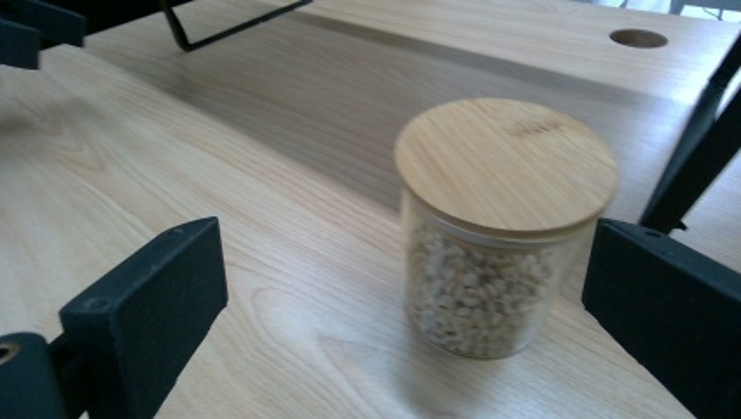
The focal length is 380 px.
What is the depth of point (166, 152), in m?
0.265
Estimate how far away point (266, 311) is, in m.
0.168
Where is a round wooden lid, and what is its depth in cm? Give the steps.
Position in the image: (532, 177)
Endpoints: (399, 141), (613, 195)
Span in the image = √((613 - 399)² + (195 - 141)²) = 221 px
Physical span ≈ 6.5 cm
Depth = focal length · physical span / span in the image = 380 · 6.5 / 221 = 11.2 cm
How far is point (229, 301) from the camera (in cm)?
17.3
